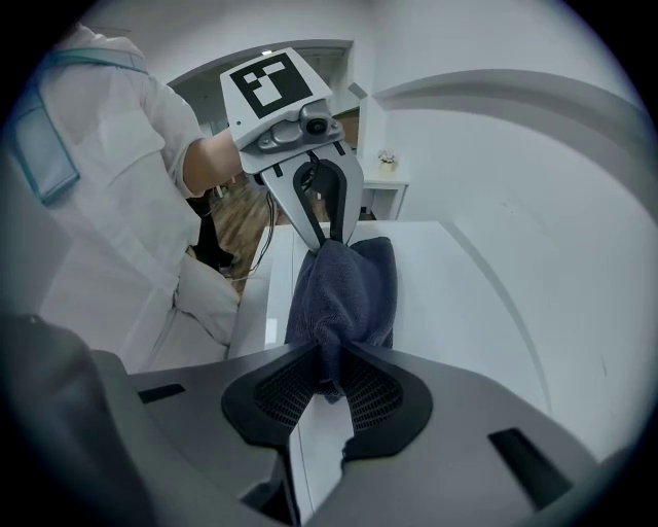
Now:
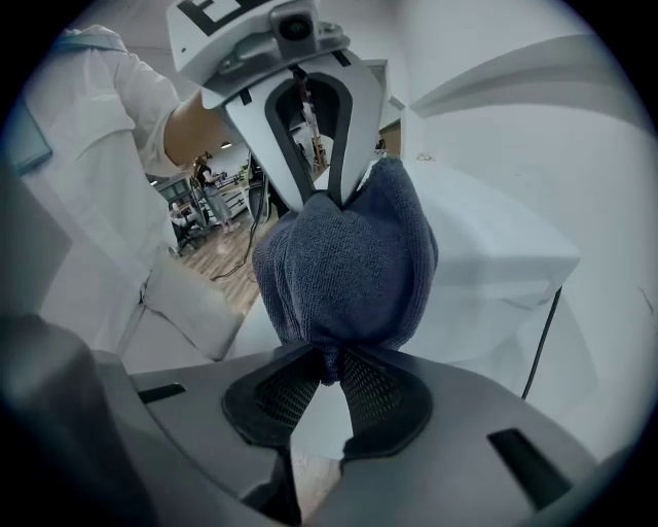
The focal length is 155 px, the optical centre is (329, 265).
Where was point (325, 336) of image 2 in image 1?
moved
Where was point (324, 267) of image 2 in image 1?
moved
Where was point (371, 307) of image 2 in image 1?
moved
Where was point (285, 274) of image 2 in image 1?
moved
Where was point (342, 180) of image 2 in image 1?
moved
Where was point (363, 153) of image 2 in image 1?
moved
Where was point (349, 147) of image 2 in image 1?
moved
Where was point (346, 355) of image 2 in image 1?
on the gripper
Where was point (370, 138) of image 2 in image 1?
moved
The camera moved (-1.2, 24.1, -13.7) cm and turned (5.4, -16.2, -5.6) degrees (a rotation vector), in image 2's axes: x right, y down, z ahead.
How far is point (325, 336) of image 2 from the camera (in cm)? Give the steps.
In image 1: it moved, so can't triangulate
Estimated depth ≈ 9.4 cm
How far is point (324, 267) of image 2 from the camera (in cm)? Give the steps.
In image 1: it moved, so can't triangulate
Estimated depth ≈ 8.5 cm
